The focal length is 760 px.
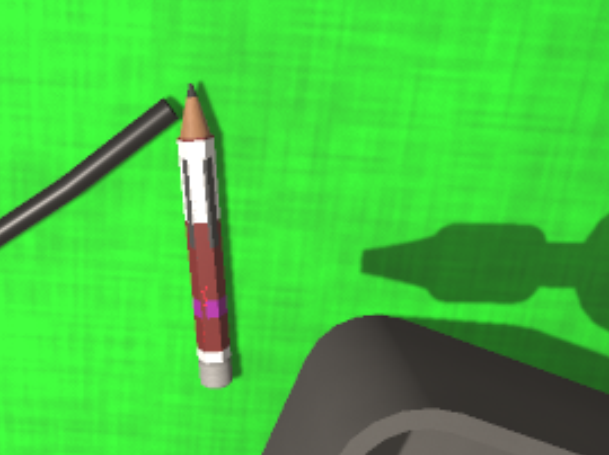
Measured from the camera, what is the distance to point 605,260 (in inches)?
9.55

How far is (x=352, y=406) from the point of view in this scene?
18.9 centimetres

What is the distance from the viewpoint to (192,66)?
8.50 inches

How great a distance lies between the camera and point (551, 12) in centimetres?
22.4

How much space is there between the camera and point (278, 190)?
0.23 m

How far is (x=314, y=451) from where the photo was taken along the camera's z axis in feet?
0.64

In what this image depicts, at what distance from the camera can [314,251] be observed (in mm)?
232

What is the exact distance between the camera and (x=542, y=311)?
9.63 inches
